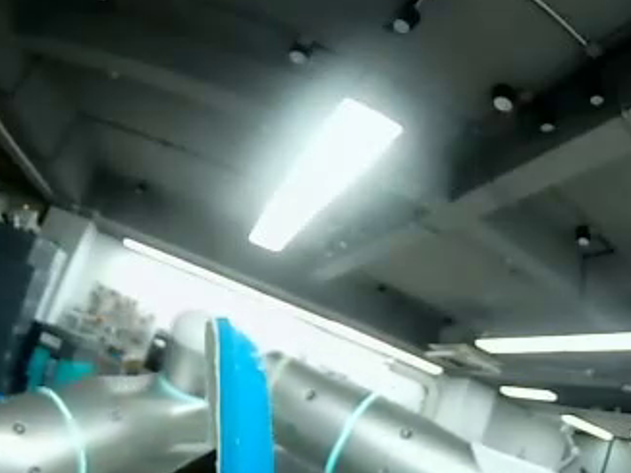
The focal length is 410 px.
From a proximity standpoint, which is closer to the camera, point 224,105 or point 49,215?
point 224,105

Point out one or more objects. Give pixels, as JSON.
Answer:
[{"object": "blue foam insole", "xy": [236, 414]}]

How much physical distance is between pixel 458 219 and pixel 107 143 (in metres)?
3.306

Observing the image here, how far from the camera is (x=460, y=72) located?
2028mm

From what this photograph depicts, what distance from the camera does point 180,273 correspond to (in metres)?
4.792

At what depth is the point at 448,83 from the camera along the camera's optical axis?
2126mm

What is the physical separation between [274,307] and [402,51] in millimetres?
3616

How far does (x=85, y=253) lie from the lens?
14.849 feet

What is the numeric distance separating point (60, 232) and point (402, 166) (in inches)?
159.68

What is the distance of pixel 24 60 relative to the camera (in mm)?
2576

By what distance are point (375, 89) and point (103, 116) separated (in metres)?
2.461

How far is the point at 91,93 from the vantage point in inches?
118.74

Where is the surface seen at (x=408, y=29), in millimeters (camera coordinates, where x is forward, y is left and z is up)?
(1877, -505, 1068)

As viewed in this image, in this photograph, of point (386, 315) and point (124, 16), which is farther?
point (386, 315)

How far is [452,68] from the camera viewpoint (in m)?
2.020

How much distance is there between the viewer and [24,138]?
10.139 ft

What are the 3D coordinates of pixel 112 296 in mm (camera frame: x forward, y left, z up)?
(4441, 2423, -671)

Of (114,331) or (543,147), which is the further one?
(114,331)
